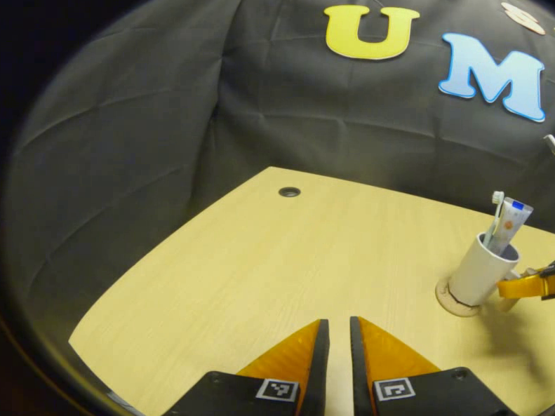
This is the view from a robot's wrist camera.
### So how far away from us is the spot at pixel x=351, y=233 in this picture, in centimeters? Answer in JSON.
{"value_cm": 47.3}

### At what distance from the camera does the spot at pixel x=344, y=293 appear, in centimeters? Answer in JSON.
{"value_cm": 32.7}

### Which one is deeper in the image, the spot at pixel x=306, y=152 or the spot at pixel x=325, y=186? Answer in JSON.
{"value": "spot at pixel x=306, y=152"}

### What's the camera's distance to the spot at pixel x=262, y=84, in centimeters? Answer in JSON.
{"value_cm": 82.7}

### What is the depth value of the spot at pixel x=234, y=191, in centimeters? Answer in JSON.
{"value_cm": 68.7}

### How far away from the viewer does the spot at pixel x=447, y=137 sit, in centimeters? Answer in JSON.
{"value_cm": 55.1}

